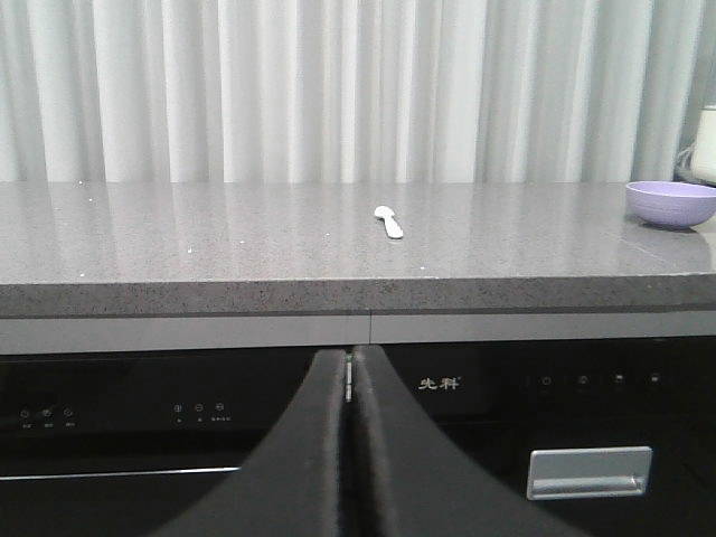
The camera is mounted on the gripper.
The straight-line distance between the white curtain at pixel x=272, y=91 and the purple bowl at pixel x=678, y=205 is 805 mm.
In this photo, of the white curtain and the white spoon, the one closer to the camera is the white spoon.
